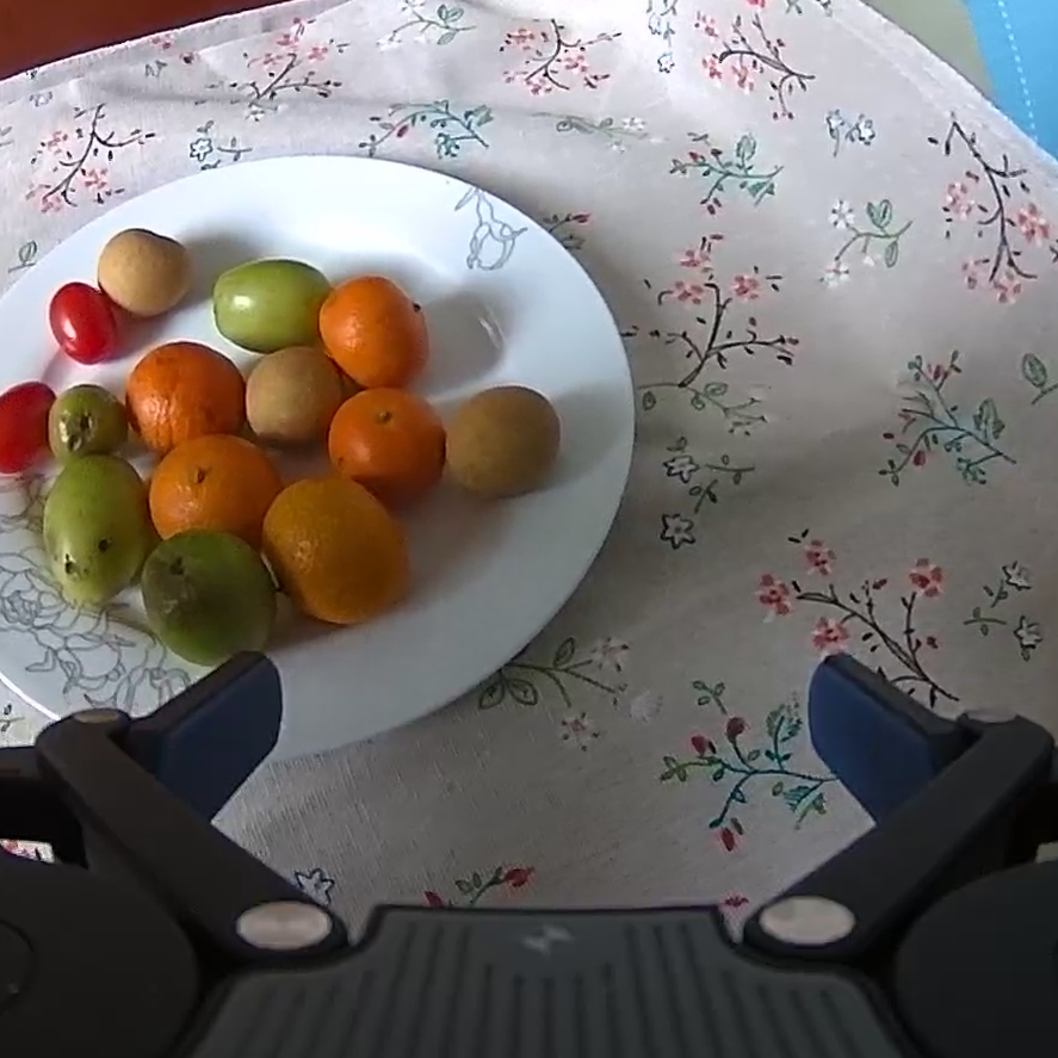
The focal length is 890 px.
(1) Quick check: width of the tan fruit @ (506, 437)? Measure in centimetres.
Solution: 2.8
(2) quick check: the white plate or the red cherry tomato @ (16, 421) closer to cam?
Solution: red cherry tomato
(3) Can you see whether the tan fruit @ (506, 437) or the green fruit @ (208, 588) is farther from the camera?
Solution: tan fruit
